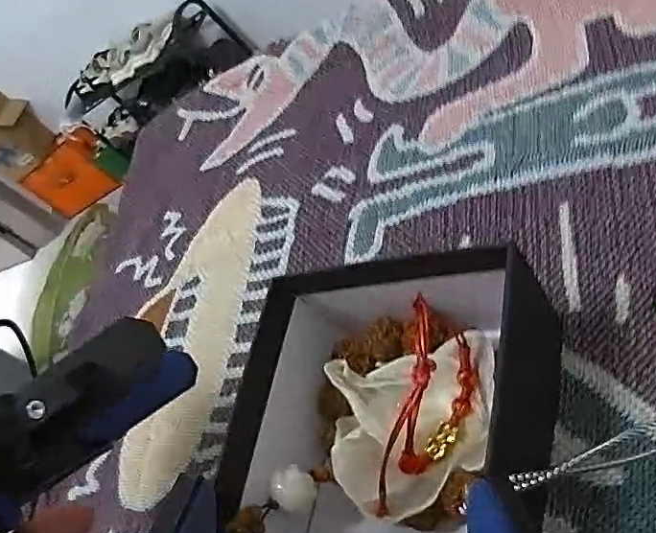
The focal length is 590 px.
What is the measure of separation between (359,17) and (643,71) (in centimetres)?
21.3

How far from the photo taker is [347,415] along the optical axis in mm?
234

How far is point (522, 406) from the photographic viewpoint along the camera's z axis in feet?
0.551

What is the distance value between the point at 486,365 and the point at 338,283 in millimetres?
65

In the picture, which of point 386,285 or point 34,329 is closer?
point 386,285

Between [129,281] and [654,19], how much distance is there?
0.394 m

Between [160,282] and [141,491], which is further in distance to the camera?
[160,282]

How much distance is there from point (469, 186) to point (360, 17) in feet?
0.624

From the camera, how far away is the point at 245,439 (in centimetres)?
21.6

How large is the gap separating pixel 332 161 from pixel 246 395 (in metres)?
0.185

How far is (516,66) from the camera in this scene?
0.314m

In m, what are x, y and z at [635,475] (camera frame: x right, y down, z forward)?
(0.104, 0.068, 0.171)

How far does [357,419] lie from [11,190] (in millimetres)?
2790

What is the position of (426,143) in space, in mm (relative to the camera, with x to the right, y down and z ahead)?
(54, -69, 320)

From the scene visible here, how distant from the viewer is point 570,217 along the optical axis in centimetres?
24.2

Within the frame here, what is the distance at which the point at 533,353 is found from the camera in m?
0.181

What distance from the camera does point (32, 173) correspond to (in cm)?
241.5

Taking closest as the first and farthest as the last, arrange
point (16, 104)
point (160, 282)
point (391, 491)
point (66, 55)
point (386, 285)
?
point (391, 491) → point (386, 285) → point (160, 282) → point (66, 55) → point (16, 104)

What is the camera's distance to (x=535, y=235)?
0.247 m

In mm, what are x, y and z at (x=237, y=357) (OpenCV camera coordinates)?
(-50, 49, 318)

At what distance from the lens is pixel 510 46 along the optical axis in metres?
0.325

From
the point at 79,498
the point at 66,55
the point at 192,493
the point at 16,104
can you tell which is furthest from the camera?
the point at 16,104

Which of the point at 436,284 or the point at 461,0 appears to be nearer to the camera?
the point at 436,284
